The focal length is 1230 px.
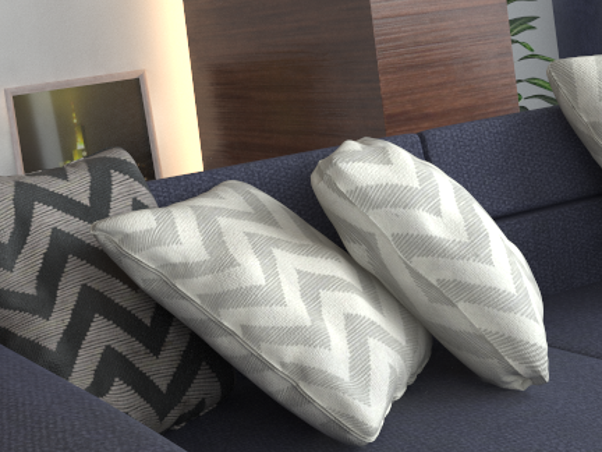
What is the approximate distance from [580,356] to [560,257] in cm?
39

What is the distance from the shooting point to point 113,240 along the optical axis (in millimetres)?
1507

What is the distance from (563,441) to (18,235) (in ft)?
2.21

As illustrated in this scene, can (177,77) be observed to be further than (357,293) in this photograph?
Yes

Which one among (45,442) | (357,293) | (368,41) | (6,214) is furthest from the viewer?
(368,41)

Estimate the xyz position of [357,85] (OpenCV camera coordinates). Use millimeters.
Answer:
(151, -372, 3290)

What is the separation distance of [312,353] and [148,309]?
240 millimetres

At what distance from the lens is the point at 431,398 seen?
5.42 ft

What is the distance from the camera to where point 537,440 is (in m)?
1.48

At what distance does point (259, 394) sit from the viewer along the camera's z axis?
5.82 ft

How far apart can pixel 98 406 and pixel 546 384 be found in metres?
0.75

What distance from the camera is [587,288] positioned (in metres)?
2.21

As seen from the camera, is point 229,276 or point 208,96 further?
point 208,96

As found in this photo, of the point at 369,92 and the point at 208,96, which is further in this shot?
the point at 208,96

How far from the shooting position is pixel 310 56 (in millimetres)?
3452

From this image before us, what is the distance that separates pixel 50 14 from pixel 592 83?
2.23m

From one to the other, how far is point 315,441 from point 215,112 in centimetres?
254

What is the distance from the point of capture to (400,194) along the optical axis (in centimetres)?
166

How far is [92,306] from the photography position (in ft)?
4.99

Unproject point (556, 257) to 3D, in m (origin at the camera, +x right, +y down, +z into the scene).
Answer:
(0.43, 0.05, 2.20)

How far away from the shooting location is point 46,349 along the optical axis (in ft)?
4.78

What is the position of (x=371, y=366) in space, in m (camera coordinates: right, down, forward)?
(0.08, 0.16, 1.53)

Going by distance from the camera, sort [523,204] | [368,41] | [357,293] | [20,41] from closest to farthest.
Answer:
[357,293] < [523,204] < [368,41] < [20,41]
